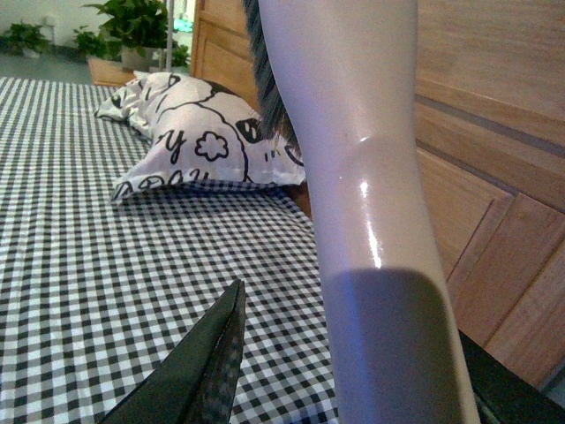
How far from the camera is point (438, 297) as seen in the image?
69mm

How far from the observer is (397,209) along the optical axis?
7.3 centimetres

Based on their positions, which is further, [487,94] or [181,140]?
[181,140]

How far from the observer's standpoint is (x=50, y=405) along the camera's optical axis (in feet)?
1.09

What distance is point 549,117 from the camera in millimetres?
393

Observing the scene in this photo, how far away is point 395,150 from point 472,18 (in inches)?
19.95

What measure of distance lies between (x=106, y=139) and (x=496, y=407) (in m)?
1.02

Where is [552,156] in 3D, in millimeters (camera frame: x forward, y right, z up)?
(391, 303, 66)

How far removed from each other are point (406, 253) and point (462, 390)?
0.03m

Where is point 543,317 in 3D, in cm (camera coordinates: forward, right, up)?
(40.9, 30.7, -12.0)

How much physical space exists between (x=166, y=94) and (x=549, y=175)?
2.452 feet

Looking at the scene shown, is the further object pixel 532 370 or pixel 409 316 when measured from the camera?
pixel 532 370

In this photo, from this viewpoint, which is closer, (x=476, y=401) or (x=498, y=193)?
(x=476, y=401)

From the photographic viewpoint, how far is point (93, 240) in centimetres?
55.3

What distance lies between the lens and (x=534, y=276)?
0.41 meters

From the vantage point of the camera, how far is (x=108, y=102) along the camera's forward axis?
1026 millimetres

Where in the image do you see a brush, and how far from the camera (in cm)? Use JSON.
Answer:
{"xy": [353, 133], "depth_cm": 7.9}

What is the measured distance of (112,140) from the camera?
0.92m
